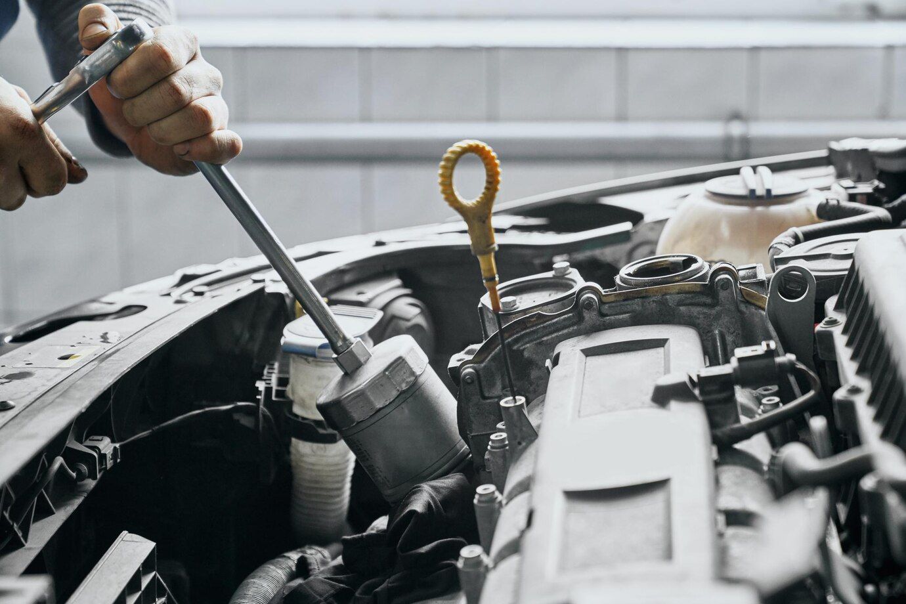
Measured point to point, the wrench at [219, 182] and the ribbed plastic tube at [317, 462] are 23.4 centimetres apart.
In camera coordinates, the reservoir cap at [316, 339] has a depth of 104.3 centimetres.
A straight line from pixel [302, 492] to the oil filter housing at [397, 418] would be 17.2 centimetres long.
From the viewpoint of this photo, the oil filter housing at [397, 418] is 94.9 centimetres away.
The Euclidean distance from the black rubber hose at [836, 223] to the reservoir cap at [316, 339] measures 40.3 centimetres.
